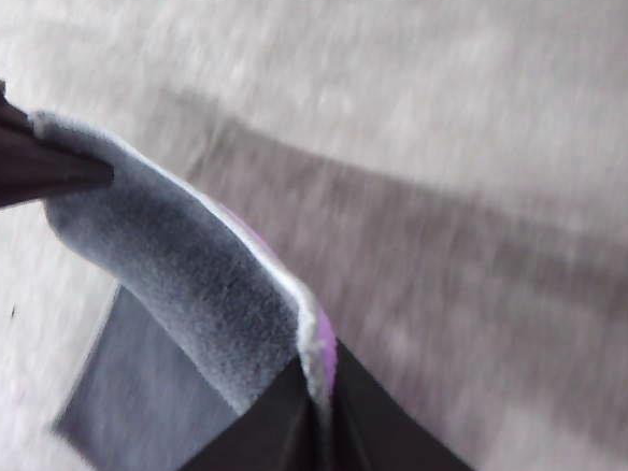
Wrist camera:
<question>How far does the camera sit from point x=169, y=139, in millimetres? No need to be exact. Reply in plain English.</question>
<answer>From where the picture was taken, point x=169, y=139 is about 310 mm away.</answer>
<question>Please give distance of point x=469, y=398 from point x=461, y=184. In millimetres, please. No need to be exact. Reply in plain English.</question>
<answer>A string stretched from point x=469, y=398 to point x=461, y=184 would measure 75 mm.</answer>
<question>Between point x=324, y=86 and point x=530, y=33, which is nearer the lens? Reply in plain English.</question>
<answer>The nearer to the camera, of point x=530, y=33 and point x=324, y=86, is point x=530, y=33.</answer>
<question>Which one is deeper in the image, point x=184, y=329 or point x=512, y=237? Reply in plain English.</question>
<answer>When point x=512, y=237 and point x=184, y=329 are compared by camera distance, the farther is point x=184, y=329.</answer>
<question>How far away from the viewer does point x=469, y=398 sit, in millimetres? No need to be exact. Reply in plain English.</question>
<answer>The depth at point x=469, y=398 is 160 mm.</answer>
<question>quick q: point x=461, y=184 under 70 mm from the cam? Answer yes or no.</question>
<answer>no</answer>
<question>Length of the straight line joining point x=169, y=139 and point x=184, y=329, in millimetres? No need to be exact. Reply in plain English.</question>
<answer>As the crow flies, point x=169, y=139 to point x=184, y=329 is 147 mm.</answer>
